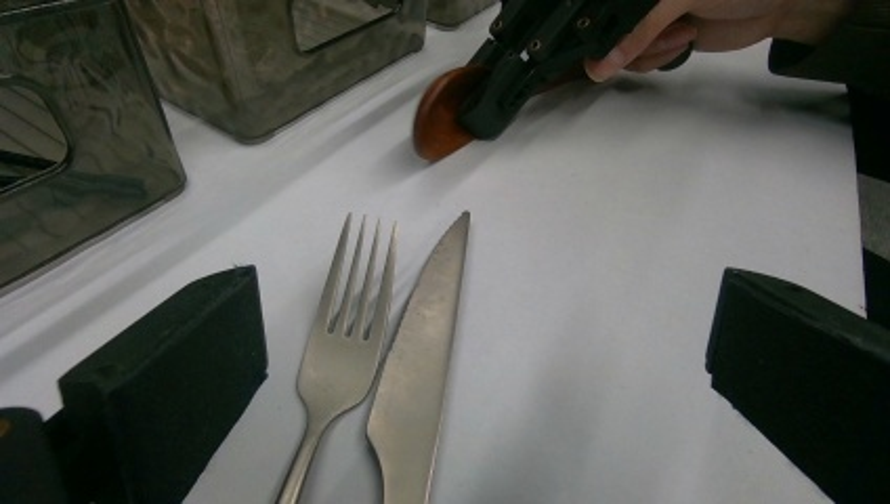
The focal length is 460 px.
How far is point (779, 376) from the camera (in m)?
0.071
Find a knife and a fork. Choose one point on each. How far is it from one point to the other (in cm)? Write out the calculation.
Knife: at (406, 410), depth: about 13.5 cm
Fork: at (341, 355), depth: about 14.6 cm
Difference across the image: about 2.6 cm
Depth difference = 14.6 - 13.5 = 1.1 cm
Straight-line distance = sqrt(difference across the image^2 + depth difference^2) = sqrt(2.6^2 + 1.1^2) = 2.8 cm
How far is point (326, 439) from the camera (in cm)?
12.9
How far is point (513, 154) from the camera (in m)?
0.231
